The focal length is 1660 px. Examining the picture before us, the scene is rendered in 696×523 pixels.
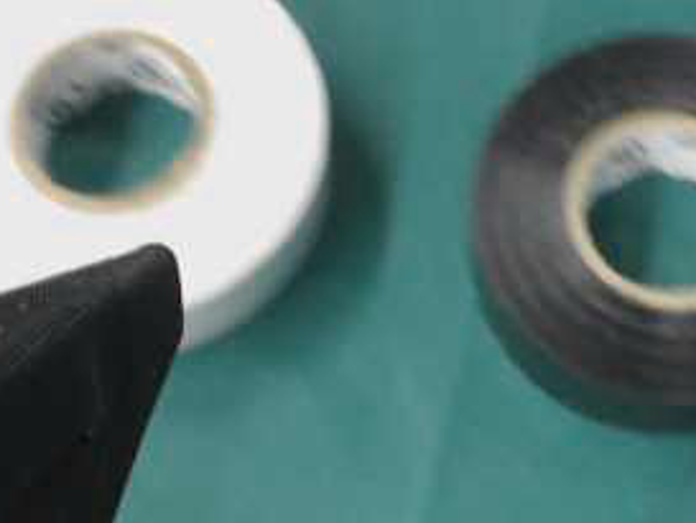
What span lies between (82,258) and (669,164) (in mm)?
107

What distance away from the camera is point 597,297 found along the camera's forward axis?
277 mm

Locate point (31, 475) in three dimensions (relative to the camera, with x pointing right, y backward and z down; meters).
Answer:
(-0.023, -0.124, 0.016)

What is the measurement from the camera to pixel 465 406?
0.956 feet

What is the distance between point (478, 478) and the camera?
28.6 cm

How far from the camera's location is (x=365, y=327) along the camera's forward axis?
297 millimetres

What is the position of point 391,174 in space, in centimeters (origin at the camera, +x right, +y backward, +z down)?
(0.8, -30.8, -1.6)

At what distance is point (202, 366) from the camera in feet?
0.970

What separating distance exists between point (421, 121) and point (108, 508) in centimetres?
18.2

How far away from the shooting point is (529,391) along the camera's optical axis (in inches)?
11.49

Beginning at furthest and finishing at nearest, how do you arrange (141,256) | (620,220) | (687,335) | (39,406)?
(620,220) > (687,335) > (141,256) > (39,406)

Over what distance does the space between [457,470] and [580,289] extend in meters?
0.038

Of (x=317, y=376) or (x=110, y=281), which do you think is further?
(x=317, y=376)

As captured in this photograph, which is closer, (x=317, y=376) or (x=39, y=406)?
(x=39, y=406)

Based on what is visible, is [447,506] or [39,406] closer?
[39,406]

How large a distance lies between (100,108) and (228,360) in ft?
0.184

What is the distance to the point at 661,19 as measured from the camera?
319 millimetres

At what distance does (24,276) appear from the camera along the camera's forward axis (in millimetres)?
282

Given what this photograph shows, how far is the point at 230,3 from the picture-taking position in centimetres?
30.0

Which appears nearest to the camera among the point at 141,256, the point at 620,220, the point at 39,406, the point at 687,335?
the point at 39,406

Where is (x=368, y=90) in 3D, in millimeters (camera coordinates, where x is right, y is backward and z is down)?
(4, -315, -33)

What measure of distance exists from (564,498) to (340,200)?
6.9 cm

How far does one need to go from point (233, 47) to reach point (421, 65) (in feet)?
0.131
